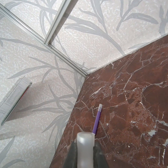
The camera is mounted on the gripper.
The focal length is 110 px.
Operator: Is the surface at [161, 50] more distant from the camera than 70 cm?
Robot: no
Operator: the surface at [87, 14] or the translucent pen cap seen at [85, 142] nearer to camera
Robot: the translucent pen cap seen at [85, 142]
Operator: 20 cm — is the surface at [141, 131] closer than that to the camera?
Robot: no
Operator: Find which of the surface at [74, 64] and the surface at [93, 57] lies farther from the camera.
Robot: the surface at [74, 64]
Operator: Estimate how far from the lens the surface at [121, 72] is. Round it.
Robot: about 54 cm
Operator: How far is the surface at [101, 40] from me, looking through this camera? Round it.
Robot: about 62 cm
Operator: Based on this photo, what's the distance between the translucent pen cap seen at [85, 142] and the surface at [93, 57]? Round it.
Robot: about 71 cm
